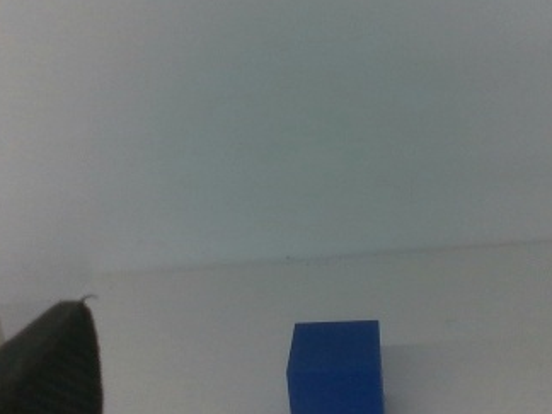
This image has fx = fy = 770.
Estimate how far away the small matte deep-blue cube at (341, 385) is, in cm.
41.4
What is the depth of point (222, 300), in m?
0.609
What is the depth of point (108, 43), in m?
0.603
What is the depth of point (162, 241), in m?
0.655
